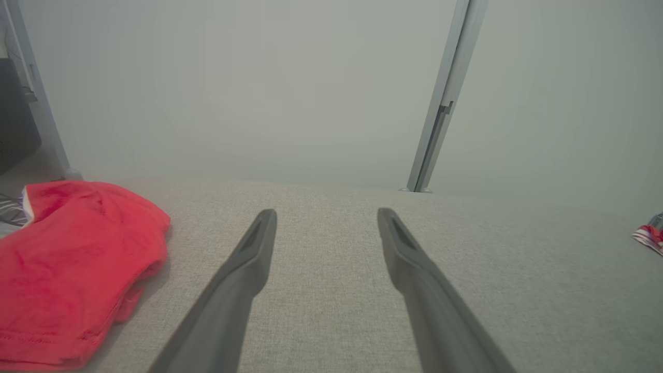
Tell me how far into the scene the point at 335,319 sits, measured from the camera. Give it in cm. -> 21.1 centimeters.
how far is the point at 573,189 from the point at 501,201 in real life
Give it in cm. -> 58.3 centimeters.
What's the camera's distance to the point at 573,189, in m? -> 0.801 meters.
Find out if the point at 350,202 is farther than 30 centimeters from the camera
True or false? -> True.
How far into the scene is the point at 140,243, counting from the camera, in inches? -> 8.8 inches.
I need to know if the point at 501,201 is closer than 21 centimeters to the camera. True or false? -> False.
